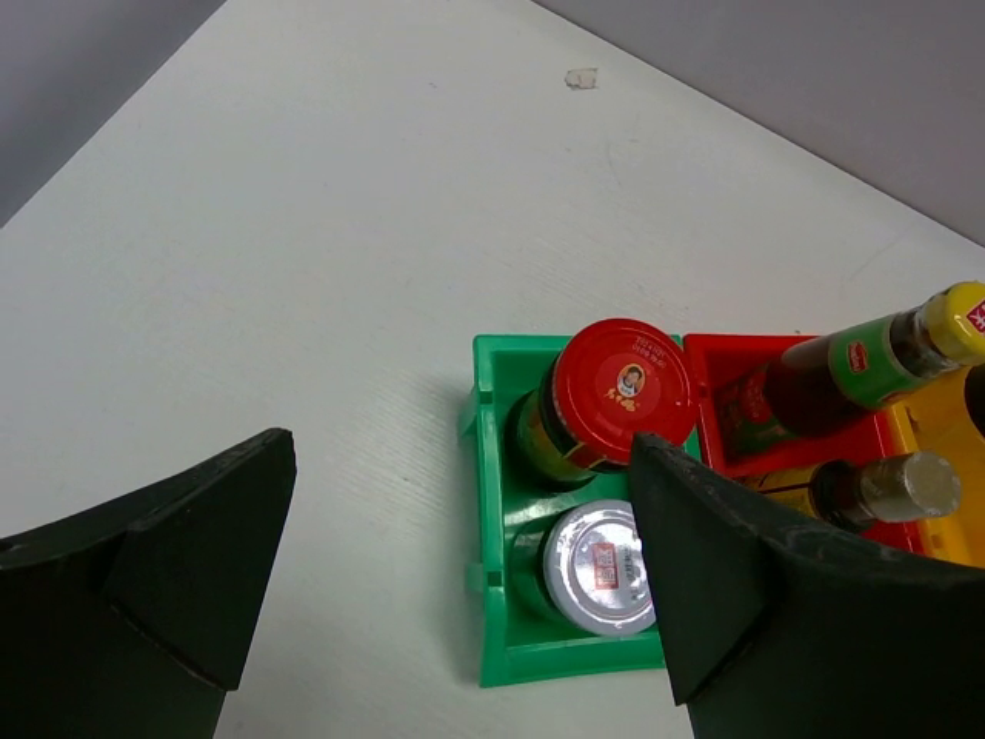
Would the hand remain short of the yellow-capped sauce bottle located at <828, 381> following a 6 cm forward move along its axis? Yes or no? Yes.
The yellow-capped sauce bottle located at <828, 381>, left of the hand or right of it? Right.
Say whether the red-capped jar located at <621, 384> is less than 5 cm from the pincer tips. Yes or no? No.
